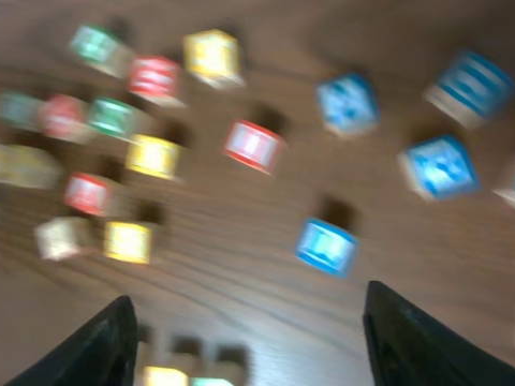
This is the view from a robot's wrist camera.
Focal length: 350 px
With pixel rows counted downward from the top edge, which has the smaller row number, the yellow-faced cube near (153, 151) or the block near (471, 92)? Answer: the block
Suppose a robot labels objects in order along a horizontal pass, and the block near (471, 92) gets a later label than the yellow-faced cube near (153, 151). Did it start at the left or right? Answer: left
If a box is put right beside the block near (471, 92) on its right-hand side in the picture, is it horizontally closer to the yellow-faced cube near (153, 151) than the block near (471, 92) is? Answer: no
